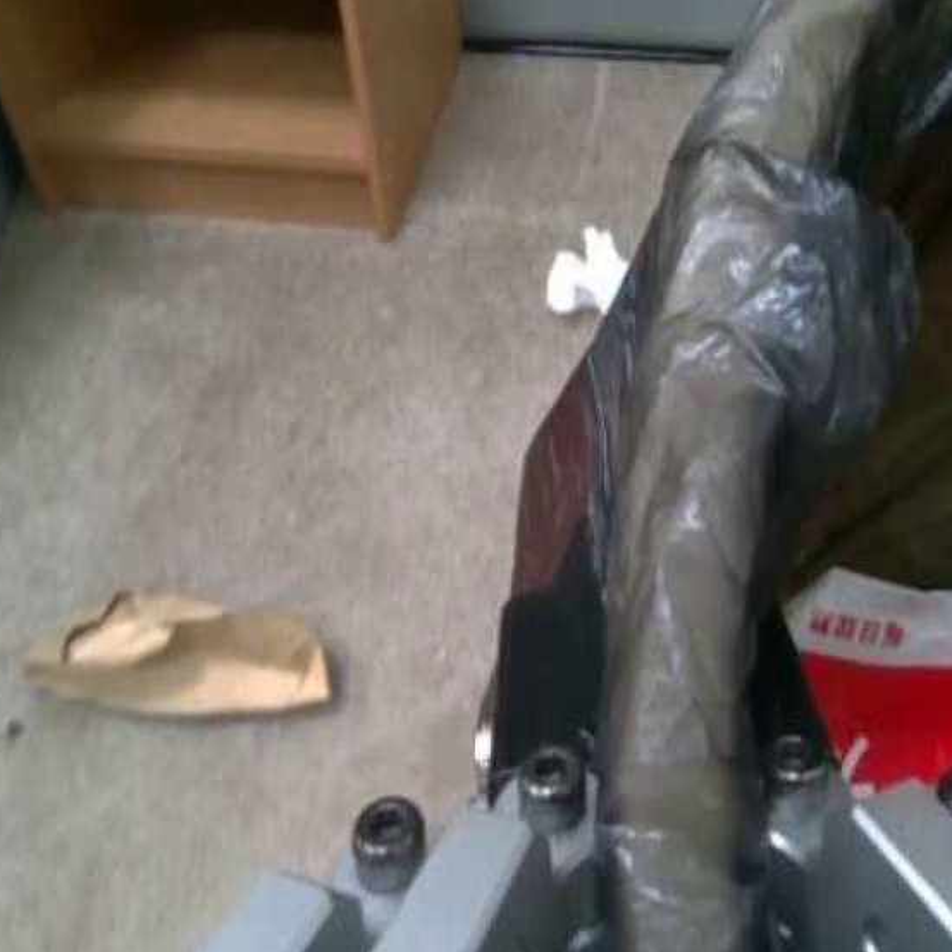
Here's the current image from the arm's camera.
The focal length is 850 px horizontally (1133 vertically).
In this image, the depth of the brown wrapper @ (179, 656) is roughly 59.9 cm.
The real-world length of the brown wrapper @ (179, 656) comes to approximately 22.2 cm.
